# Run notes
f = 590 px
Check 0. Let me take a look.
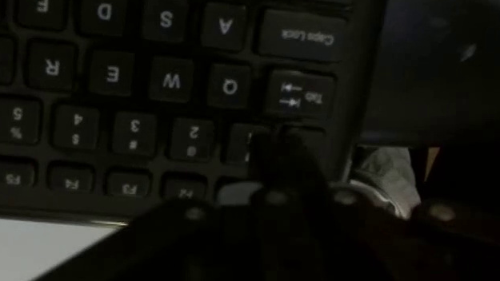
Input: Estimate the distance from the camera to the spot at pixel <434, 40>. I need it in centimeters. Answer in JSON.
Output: {"estimate_cm": 28.6}
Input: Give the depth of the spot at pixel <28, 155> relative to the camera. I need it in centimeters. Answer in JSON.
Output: {"estimate_cm": 18.4}
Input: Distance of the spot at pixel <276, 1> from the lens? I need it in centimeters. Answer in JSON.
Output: {"estimate_cm": 18.6}
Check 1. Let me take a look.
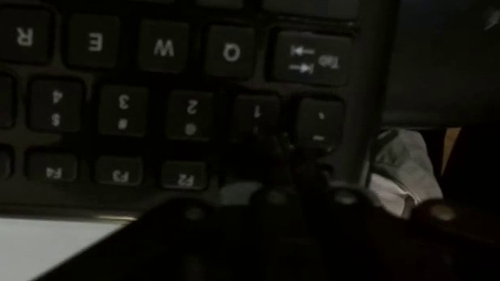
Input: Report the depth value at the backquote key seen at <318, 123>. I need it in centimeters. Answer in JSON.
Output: {"estimate_cm": 17.6}
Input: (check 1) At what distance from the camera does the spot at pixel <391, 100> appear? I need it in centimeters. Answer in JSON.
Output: {"estimate_cm": 27.4}
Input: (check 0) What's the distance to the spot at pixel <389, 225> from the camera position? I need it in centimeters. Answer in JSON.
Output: {"estimate_cm": 12.4}
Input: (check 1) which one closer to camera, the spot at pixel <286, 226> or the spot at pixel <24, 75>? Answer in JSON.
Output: {"estimate": "spot at pixel <286, 226>"}
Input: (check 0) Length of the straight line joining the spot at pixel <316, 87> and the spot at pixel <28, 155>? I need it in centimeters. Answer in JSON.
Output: {"estimate_cm": 9.7}
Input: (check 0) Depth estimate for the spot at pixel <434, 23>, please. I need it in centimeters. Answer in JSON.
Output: {"estimate_cm": 28.1}
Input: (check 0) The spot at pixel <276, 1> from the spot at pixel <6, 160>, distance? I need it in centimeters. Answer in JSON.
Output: {"estimate_cm": 10.0}
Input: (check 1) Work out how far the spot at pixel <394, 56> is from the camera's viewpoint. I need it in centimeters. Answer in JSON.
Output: {"estimate_cm": 26.3}
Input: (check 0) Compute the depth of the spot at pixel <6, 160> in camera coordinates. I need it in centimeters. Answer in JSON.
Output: {"estimate_cm": 18.1}
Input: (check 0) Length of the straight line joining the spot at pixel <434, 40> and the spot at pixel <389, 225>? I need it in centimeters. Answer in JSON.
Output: {"estimate_cm": 18.3}
